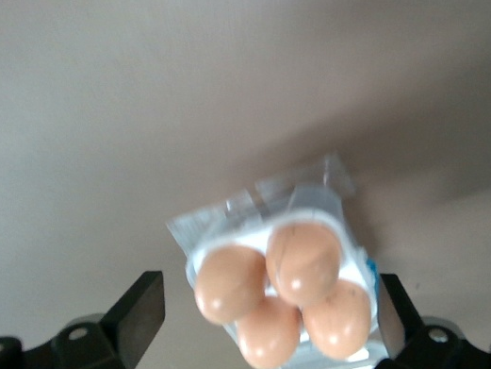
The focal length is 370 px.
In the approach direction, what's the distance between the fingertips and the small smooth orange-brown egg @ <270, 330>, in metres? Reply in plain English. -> Roughly 0.046 m ahead of the tips.
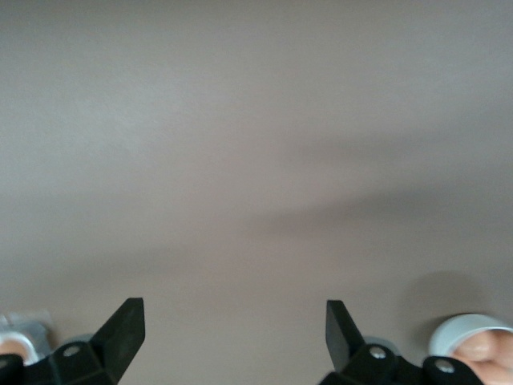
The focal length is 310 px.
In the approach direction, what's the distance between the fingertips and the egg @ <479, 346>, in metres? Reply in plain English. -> Roughly 0.188 m ahead of the tips.
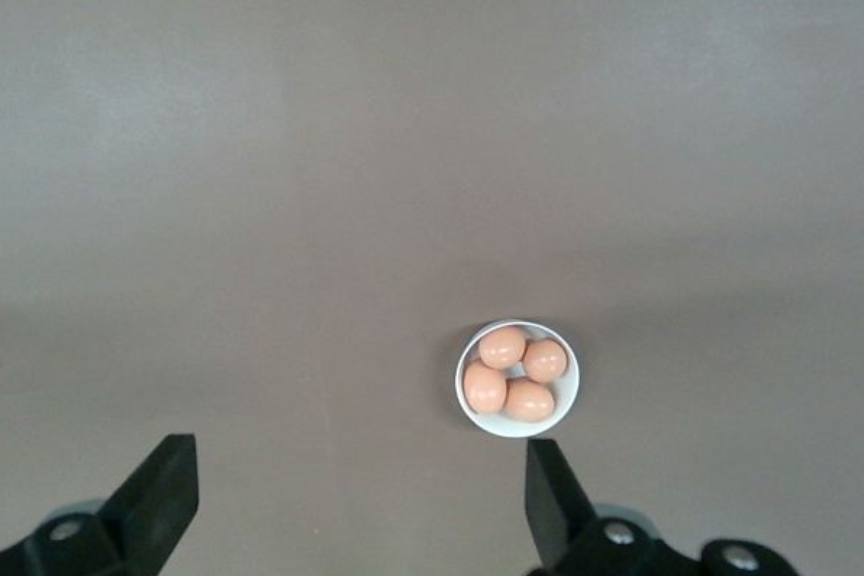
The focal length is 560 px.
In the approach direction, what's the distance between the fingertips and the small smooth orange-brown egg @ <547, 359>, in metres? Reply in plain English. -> Roughly 0.354 m ahead of the tips.
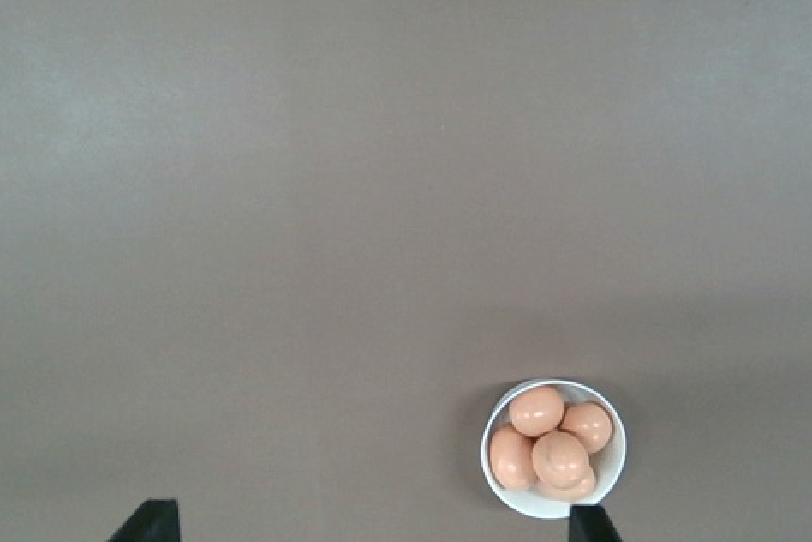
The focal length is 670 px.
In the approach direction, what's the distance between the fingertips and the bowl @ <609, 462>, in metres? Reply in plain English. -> Roughly 0.365 m ahead of the tips.
